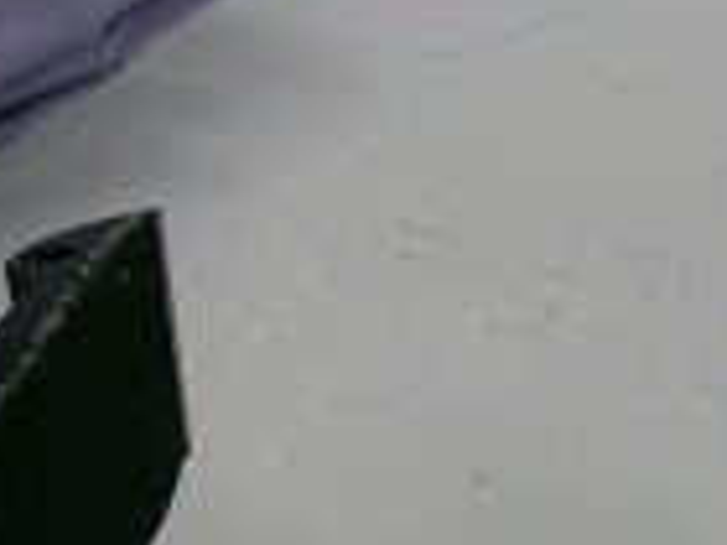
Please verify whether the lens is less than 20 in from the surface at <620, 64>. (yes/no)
Yes

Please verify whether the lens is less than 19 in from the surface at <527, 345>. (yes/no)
Yes

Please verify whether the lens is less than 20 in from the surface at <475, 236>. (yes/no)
Yes

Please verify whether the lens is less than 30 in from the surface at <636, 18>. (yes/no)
Yes

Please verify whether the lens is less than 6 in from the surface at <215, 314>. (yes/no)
No

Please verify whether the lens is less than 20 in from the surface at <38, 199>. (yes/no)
Yes

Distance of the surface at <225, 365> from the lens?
9.4 in

